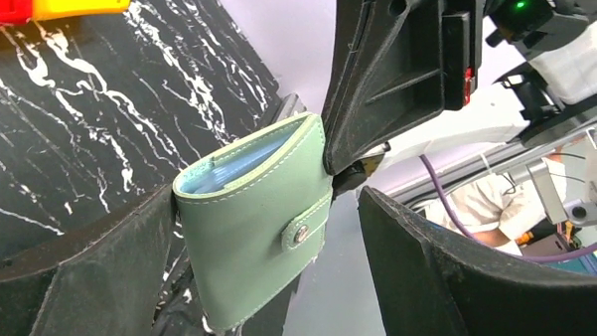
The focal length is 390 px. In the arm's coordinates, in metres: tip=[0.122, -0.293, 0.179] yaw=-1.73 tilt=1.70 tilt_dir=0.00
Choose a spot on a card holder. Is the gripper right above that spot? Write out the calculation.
Card holder: at (253, 200)
Going straight down, the gripper lands at: (31, 324)
Error right in the picture ~ -0.004 m
Error up in the picture ~ -0.003 m
Picture right, in the arm's axes = (cos(yaw), sin(yaw)) = (cos(-1.73), sin(-1.73)) = (-0.159, -0.987)
Picture up, in the arm's axes = (-sin(yaw), cos(yaw)) = (0.987, -0.159)
Move = error right * picture right + error up * picture up = -0.004 * (-0.159, -0.987) + (-0.003) * (0.987, -0.159) = (-0.002, 0.004) m
Target = tip + move = (0.122, -0.293) + (-0.002, 0.004) = (0.120, -0.289) m
Distance to move = sqrt((-0.002)**2 + 0.004**2) = 0.004 m
Lined up (within 0.02 m)? 0.004 < 0.02, so yes
